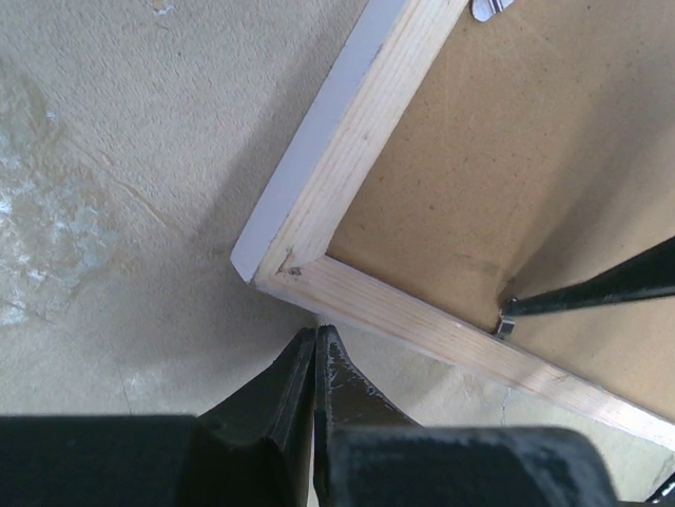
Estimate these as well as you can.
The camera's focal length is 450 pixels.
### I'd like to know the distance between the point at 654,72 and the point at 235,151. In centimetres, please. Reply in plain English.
roughly 15.7 cm

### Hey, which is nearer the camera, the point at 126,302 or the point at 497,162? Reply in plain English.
It's the point at 126,302.

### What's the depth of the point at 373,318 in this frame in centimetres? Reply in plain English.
The point at 373,318 sits about 13.6 cm away.

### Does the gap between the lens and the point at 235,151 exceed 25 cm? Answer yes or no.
no

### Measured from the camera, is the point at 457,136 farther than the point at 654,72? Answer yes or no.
no

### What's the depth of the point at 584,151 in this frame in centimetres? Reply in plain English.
Its depth is about 16.4 cm.

